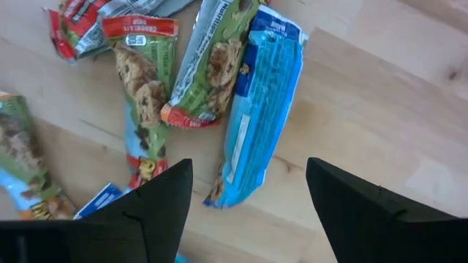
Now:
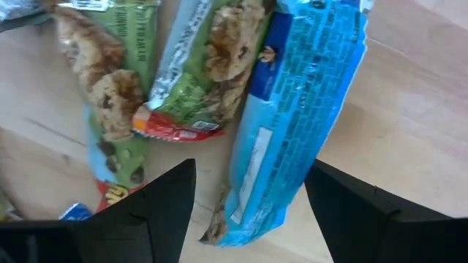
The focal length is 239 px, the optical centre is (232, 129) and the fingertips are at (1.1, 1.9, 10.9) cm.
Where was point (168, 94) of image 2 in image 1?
[183, 95]
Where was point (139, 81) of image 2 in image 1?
[164, 88]
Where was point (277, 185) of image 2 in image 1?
[256, 152]
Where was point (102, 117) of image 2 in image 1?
[141, 111]
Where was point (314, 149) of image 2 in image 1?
[278, 126]
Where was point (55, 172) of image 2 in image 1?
[95, 159]
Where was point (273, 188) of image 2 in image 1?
[253, 155]
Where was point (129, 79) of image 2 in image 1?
[158, 87]
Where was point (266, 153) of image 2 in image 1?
[247, 131]
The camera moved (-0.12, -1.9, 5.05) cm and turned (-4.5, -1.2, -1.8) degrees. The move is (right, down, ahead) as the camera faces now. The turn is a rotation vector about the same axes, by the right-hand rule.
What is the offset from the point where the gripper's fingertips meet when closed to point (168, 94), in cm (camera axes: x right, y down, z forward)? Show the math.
Match in image 1: (183, 95)
Lens distortion: small
Corrected for the turn = (183, 95) rotated by (4.5, 1.2, 1.8) degrees = (189, 74)
Parallax in x = 189 - 168 = 21 px
Pixels from centre = 189 - 232 = -43 px
Depth = (focal length * move right - pixels from centre * move ahead) / parallax = (239 * (-0.12) - (-43) * 5.05) / 21 = (-28.68 - (-217.15)) / 21 = 188.47 / 21 = 9.0 cm
Right of the camera = (x - centre x) * depth / focal length = (168 - 232) * 9.0 / 239 = -2.4 cm
Down from the camera = (y - centre y) * depth / focal length = (94 - 129) * 9.0 / 239 = -1.3 cm
Offset = (right, down, depth) - fingertips = (-2.4, -1.3, 9.0) - (1.1, 1.9, 10.9) = (-3.5, -3.2, -1.9) cm
Would the fingertips close on that exact spot? no
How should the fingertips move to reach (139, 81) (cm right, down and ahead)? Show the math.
Match in image 1: (164, 88)
Lens distortion: small
Corrected for the turn = (164, 88) rotated by (4.5, 1.2, 1.8) degrees = (170, 67)
Parallax in x = 170 - 139 = 31 px
Pixels from centre = 170 - 232 = -62 px
Depth = (focal length * move right - pixels from centre * move ahead) / parallax = (239 * (-0.12) - (-62) * 5.05) / 31 = (-28.68 - (-313.1)) / 31 = 284.42 / 31 = 9.2 cm
Right of the camera = (x - centre x) * depth / focal length = (139 - 232) * 9.2 / 239 = -3.6 cm
Down from the camera = (y - centre y) * depth / focal length = (81 - 129) * 9.2 / 239 = -1.8 cm
Offset = (right, down, depth) - fingertips = (-3.6, -1.8, 9.2) - (1.1, 1.9, 10.9) = (-4.7, -3.7, -1.7) cm
Would the fingertips close on that exact spot? no
